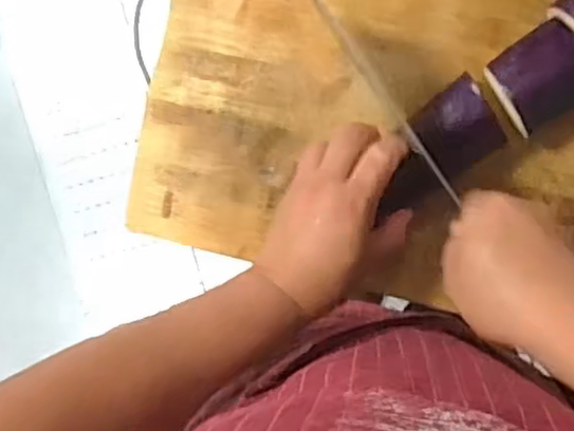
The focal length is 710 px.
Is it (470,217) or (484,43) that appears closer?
(470,217)

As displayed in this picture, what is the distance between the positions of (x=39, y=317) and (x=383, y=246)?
1.130 meters

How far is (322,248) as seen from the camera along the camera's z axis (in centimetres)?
45.1

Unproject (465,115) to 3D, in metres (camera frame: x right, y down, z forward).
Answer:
(0.119, -0.066, 0.474)

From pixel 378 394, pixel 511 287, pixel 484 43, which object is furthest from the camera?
pixel 484 43

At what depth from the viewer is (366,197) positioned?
45.2 centimetres

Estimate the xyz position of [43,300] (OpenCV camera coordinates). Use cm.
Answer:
(-49.9, 17.5, 146.1)

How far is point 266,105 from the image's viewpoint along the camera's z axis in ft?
1.773

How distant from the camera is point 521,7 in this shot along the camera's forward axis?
0.513 metres

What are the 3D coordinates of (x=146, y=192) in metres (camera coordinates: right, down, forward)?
(-0.110, -0.018, 0.558)

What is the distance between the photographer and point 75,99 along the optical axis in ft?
4.589

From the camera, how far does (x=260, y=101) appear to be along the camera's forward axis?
54.2cm

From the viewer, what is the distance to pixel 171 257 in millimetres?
1502

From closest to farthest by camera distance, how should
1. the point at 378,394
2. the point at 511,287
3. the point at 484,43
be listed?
the point at 378,394 < the point at 511,287 < the point at 484,43

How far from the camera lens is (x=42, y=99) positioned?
1403 mm

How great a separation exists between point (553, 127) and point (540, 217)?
158 mm

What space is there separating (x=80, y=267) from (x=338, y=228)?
1.099 metres

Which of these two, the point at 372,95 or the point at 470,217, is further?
the point at 372,95

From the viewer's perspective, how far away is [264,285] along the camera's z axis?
44.9 centimetres

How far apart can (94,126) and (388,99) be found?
1.004 meters

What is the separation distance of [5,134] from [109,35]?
0.991 feet

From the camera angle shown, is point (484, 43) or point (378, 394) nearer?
point (378, 394)

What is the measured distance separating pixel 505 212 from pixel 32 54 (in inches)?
49.02
